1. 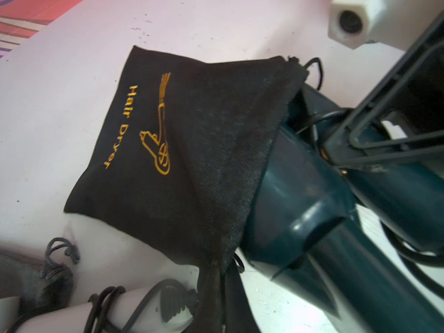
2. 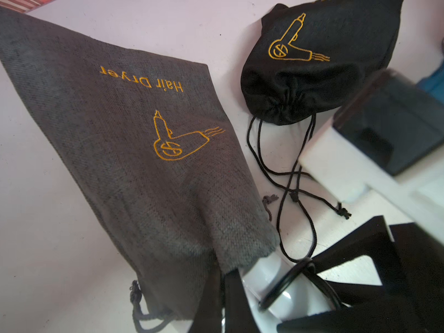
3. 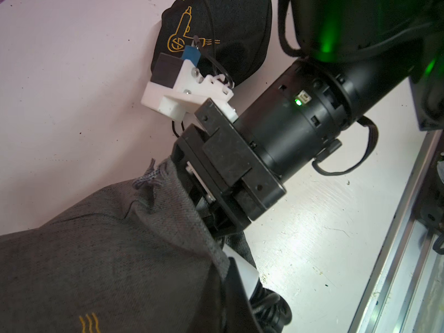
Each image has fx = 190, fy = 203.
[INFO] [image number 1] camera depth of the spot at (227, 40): 12.2in.
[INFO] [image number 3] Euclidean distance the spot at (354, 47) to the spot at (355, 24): 0.4in.
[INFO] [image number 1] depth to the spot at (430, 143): 3.3in.
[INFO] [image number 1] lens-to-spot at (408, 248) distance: 3.9in.
